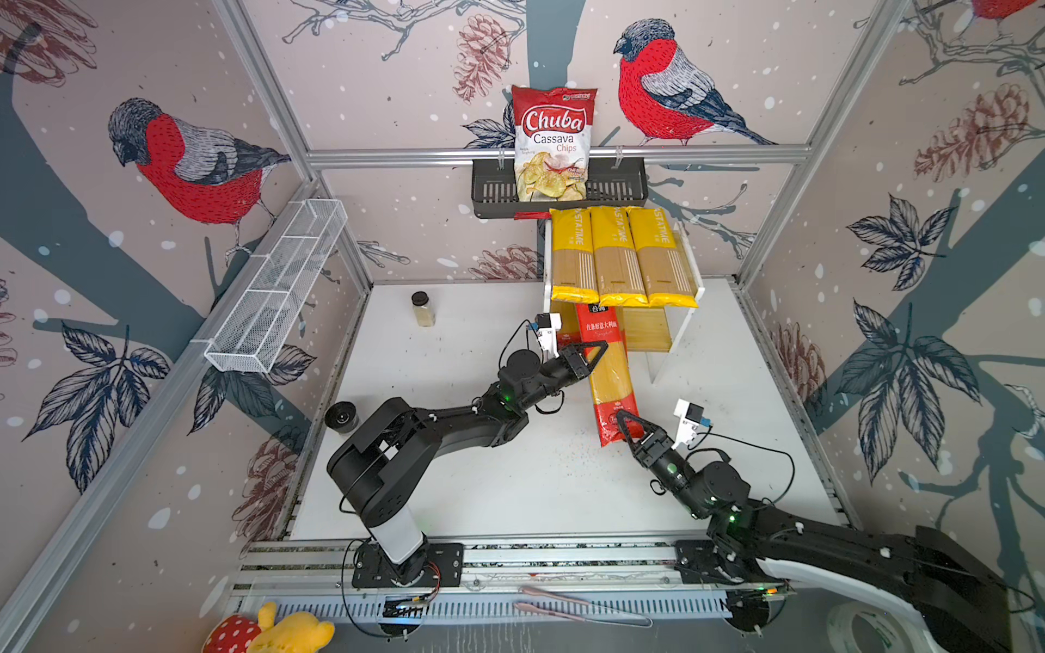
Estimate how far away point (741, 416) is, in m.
0.94
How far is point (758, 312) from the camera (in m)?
1.21
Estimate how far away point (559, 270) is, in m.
0.76
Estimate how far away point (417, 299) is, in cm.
106.0
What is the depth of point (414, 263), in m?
1.23
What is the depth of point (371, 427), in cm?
49.3
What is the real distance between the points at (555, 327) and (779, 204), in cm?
74.9
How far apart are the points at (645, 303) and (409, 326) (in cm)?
69.7
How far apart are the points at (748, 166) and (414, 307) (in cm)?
93.9
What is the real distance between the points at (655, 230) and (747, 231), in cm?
47.1
